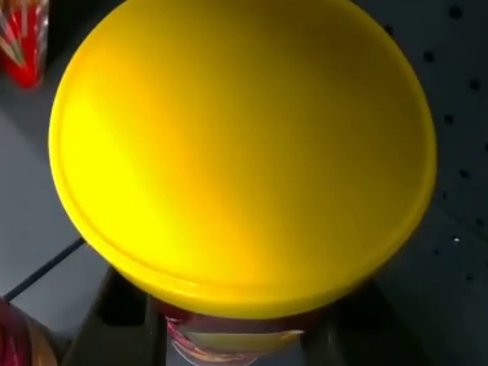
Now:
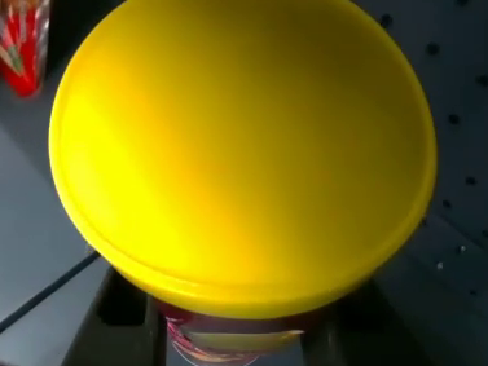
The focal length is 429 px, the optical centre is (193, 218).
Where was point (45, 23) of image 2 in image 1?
[45, 20]
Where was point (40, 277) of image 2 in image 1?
[46, 250]
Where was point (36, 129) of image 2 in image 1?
[38, 118]
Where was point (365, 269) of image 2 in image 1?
on the gripper
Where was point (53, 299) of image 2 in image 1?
[59, 269]
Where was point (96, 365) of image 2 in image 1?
on the gripper
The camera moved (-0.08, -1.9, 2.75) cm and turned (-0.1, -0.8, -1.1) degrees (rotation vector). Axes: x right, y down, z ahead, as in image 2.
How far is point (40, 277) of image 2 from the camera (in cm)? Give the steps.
Match in image 1: (46, 250)
Lens distortion: small
Without the rotation = (46, 250) rotated by (0.1, 0.8, 1.1) degrees = (52, 246)
Disparity in y = 246 - 277 = -31 px
Pixels from centre = 246 - 218 = 28 px
Depth = (focal length * move down - pixels from centre * move ahead) / disparity = (429 * (-1.9) - 28 * 2.75) / (-31) = (-815.1 - 77) / (-31) = -892.1 / (-31) = 28.8 cm
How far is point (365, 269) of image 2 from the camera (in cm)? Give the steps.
Match in image 1: it moves with the camera, so can't triangulate
Estimated depth ≈ 6.2 cm
